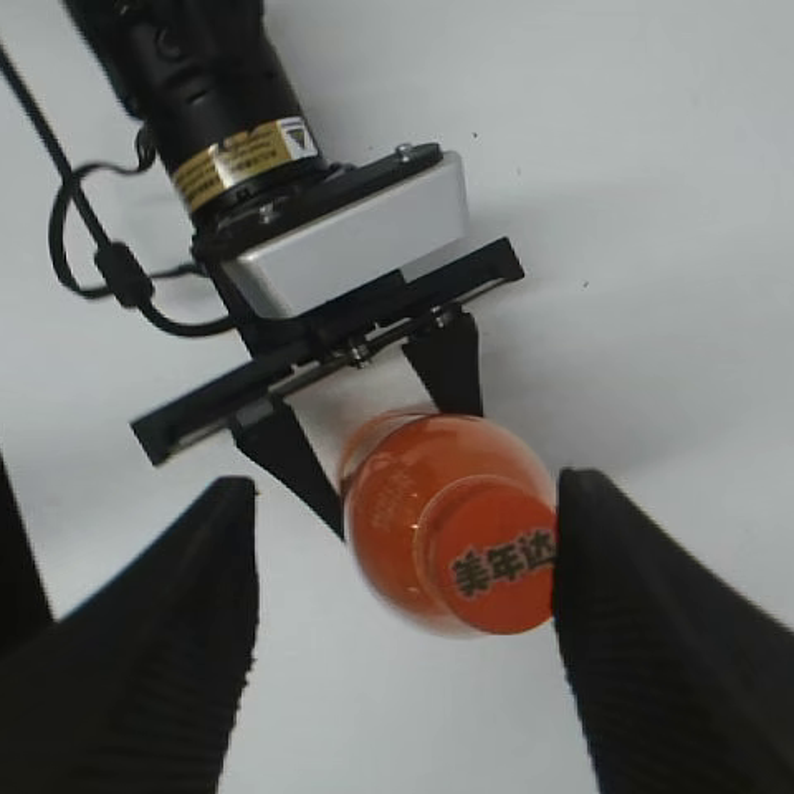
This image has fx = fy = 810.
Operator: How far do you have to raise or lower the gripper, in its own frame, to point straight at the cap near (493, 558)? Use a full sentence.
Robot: In the gripper's own frame, the vertical correction needed to align with the cap near (493, 558) is 2.6 centimetres down.
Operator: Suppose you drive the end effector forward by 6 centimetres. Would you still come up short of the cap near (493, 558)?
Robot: Nope.
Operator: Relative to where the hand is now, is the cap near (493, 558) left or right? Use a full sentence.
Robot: In the photo, the cap near (493, 558) is found to the right of the gripper.
